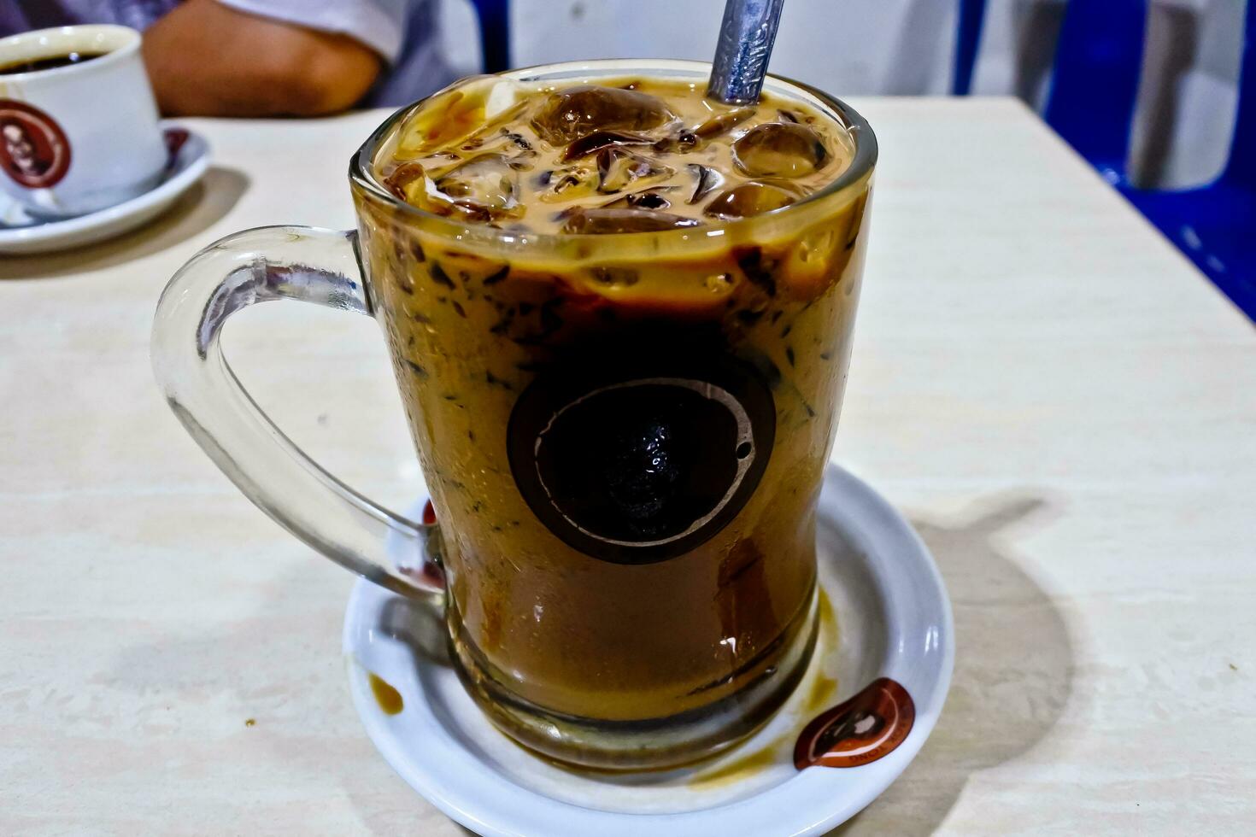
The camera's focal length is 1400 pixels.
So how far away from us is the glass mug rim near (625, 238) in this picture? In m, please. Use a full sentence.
Seen from the camera, the glass mug rim near (625, 238) lies at a depth of 0.213m.

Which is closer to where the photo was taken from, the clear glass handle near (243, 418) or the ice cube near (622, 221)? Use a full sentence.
The clear glass handle near (243, 418) and the ice cube near (622, 221) differ in depth, and the closer of them is the ice cube.

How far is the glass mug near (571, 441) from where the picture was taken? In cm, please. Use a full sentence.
The z-distance from the camera to the glass mug near (571, 441) is 23.3cm.

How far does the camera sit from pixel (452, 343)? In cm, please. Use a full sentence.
The estimated depth of pixel (452, 343) from the camera is 23.3cm.

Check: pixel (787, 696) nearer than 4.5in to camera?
No.

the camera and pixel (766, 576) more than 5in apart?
Yes.

